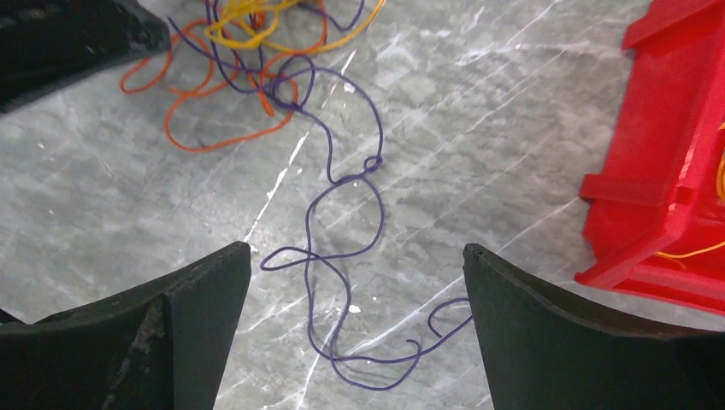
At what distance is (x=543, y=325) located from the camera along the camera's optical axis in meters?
0.080

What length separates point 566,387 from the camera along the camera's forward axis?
0.071 metres

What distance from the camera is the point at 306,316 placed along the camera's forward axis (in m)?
0.247

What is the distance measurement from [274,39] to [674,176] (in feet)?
0.729

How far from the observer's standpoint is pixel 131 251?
249 millimetres

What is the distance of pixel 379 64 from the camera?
229 mm

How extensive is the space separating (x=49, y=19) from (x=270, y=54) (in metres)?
0.125

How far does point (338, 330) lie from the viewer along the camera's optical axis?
246mm

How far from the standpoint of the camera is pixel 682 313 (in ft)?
0.773

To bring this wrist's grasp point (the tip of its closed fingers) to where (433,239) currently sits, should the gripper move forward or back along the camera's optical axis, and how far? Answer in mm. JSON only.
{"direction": "forward", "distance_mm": 89}

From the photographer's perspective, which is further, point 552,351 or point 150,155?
point 150,155

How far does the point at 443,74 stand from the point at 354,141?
0.068 meters

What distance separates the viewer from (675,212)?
0.153 m

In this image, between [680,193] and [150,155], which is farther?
[150,155]

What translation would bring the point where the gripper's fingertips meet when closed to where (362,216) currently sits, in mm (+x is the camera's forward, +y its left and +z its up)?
(90, -1, 10)

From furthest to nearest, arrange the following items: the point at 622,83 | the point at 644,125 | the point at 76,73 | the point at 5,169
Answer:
the point at 5,169 > the point at 622,83 > the point at 644,125 > the point at 76,73

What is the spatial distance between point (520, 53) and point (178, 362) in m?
0.233

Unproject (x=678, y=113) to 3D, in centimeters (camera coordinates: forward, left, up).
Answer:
(16.8, -14.2, 4.1)

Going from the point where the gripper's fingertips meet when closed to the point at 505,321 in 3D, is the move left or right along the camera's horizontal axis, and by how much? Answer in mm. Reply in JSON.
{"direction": "right", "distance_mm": 44}

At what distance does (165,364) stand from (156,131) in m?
0.196

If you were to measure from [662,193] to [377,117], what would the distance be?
5.90 inches

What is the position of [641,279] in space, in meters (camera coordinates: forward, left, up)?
(0.192, -0.142, -0.040)

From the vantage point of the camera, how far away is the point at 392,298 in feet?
0.799

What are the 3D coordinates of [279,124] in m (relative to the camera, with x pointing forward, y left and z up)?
(0.235, 0.057, 0.050)

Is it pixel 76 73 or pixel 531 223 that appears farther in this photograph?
pixel 531 223

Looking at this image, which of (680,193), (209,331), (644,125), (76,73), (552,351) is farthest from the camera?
(644,125)

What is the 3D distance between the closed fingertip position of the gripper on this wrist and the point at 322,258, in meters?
0.092
